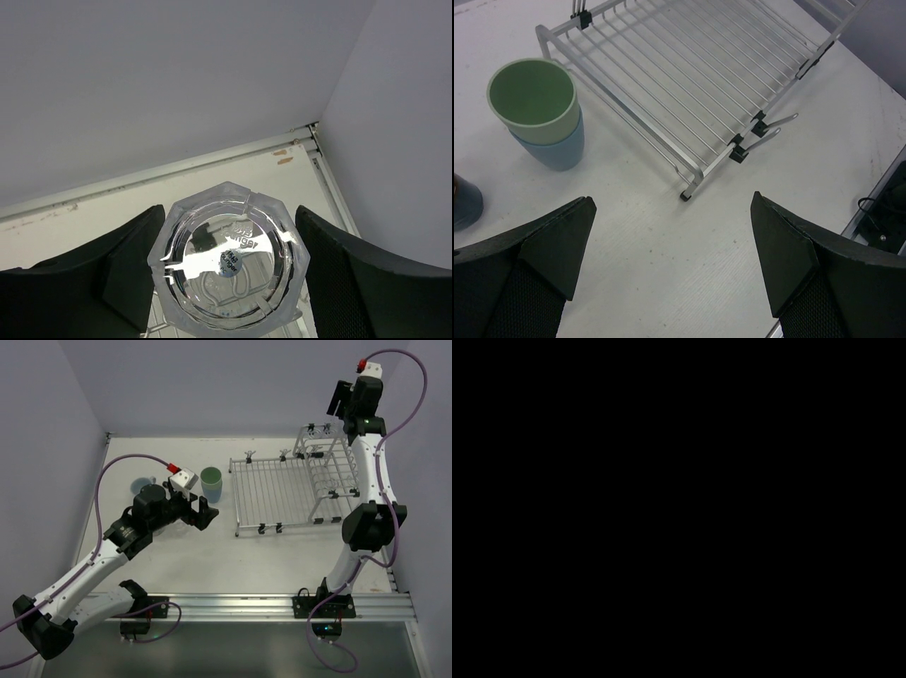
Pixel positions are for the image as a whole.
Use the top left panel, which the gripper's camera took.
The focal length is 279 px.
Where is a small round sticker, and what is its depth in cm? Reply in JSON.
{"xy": [227, 260], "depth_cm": 13.1}
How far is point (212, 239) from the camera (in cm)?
13.4
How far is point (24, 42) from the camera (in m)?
0.266
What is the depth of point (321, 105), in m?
0.521
